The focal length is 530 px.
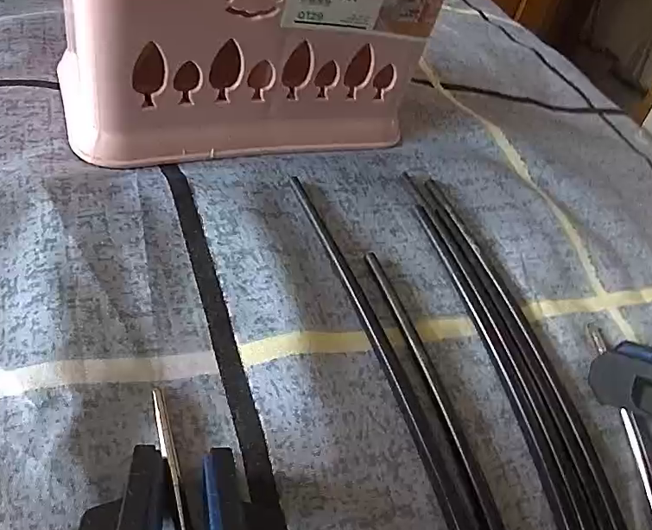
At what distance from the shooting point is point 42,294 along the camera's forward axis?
5.31 inches

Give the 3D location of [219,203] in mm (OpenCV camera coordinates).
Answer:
(-36, -21, 179)

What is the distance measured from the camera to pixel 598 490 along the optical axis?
14.9 cm

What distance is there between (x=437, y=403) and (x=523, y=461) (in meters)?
0.035

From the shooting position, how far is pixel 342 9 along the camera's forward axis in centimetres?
17.9

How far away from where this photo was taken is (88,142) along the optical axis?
0.181 m

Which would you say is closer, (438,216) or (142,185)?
(142,185)

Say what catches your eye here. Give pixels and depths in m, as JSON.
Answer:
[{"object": "pink chopstick basket", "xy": [246, 9], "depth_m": 0.164}, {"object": "metal chopstick", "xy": [164, 439], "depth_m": 0.121}]

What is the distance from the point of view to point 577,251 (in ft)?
0.745

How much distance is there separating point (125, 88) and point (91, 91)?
14mm

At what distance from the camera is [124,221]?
6.37 inches

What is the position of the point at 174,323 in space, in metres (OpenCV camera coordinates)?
(-0.042, 0.016, 0.144)

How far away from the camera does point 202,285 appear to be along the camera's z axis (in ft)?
0.510

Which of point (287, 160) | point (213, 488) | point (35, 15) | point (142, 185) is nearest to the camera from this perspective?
point (213, 488)

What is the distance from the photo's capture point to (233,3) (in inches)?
6.27

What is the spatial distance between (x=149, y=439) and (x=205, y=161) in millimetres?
110

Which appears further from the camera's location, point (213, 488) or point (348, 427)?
point (348, 427)

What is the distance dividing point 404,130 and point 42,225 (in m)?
0.171
